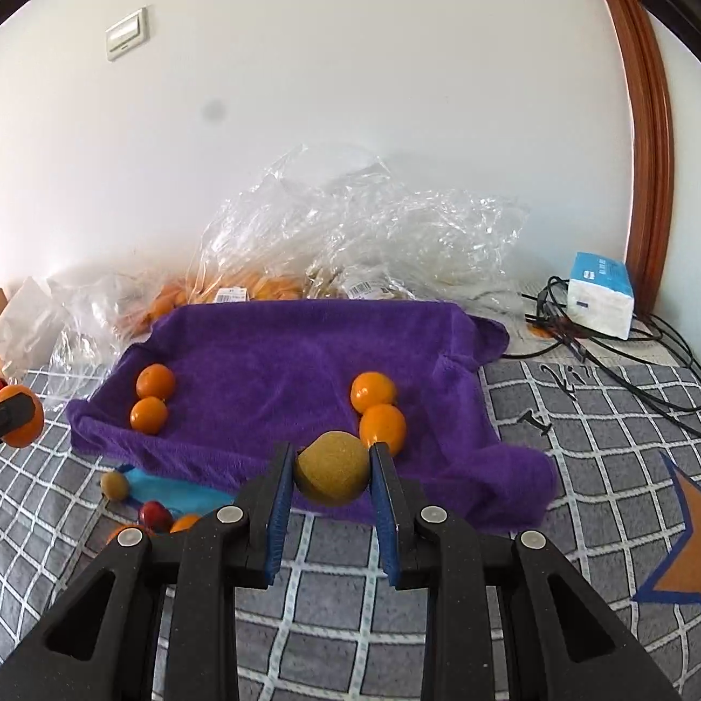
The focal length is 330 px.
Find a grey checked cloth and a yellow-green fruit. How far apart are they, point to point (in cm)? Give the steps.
Grey checked cloth: pixel (329, 631), depth ≈ 13.4 cm
Yellow-green fruit: pixel (332, 473), depth ≈ 10.4 cm
Gap in the image plane ≈ 10.5 cm
Depth gap = 13.4 - 10.4 = 3.0 cm
Distance = √(gap in the image plane² + depth gap²) = √(10.5² + 3.0²) = 10.9 cm
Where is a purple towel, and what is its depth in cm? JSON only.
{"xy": [263, 373], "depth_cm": 31.2}
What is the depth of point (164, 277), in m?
0.444
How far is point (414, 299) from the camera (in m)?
0.341
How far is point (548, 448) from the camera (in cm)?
19.3
